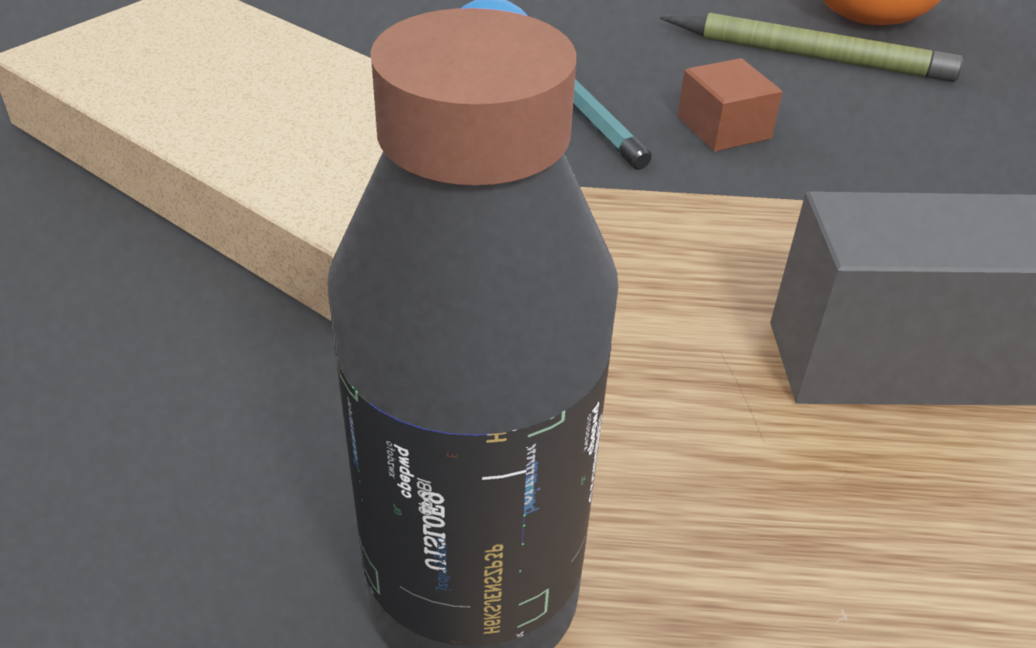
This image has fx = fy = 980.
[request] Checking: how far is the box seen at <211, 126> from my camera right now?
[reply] 0.330 m
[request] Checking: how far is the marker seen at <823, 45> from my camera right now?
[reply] 0.439 m
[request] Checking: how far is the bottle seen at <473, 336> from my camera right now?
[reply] 0.151 m
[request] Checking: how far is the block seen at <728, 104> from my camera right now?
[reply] 0.371 m
